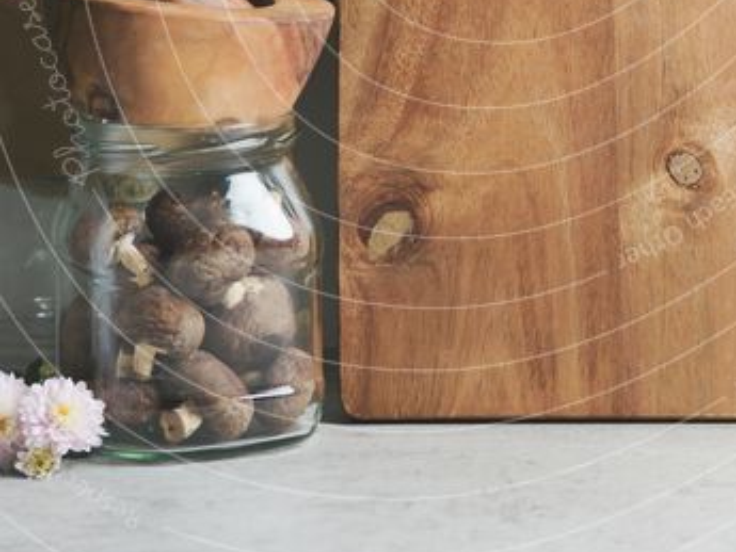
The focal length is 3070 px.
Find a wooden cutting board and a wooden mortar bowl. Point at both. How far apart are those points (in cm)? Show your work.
Wooden cutting board: at (594, 15), depth ~ 125.6 cm
Wooden mortar bowl: at (184, 54), depth ~ 118.6 cm
Offset across the image ~ 15.9 cm
Depth offset = 125.6 - 118.6 = 7.0 cm
Total distance = sqrt(offset across the image**2 + depth offset**2) = sqrt(15.9**2 + 7.0**2) = 17.4 cm
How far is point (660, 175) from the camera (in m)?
1.258
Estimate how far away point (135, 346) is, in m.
1.198
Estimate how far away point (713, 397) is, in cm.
125.9
